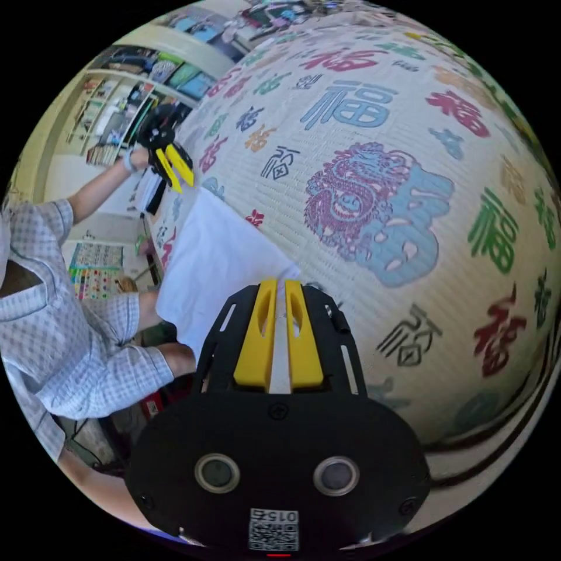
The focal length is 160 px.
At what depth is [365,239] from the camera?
6.74 inches

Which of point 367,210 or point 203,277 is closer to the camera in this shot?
point 367,210

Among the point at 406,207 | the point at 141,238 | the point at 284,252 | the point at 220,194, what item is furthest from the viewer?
the point at 141,238

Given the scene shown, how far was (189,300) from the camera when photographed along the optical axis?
33.6cm

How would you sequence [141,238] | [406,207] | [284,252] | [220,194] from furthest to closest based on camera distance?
[141,238] → [220,194] → [284,252] → [406,207]

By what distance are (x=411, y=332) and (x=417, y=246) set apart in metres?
0.097

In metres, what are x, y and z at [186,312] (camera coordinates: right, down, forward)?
(-0.221, 0.062, 0.340)

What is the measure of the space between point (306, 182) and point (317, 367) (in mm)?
227

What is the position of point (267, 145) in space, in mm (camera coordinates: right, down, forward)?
(-27, -256, 234)

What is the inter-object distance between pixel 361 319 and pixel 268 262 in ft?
0.486

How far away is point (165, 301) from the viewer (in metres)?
0.373

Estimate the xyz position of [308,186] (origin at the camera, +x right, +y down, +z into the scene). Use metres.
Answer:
(0.036, -0.137, 0.201)

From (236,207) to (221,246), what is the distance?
0.076 m

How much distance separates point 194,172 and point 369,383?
1.998 feet

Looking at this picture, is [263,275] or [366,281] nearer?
[366,281]

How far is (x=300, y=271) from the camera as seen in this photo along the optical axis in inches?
8.48

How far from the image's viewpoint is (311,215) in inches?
7.97

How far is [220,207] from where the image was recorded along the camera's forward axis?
287 millimetres

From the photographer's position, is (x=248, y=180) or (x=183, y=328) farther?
(x=183, y=328)

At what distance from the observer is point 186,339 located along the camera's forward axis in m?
0.327

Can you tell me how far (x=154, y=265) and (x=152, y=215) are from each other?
75.97 inches

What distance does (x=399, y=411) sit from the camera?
0.139 metres

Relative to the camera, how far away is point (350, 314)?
18.5 centimetres
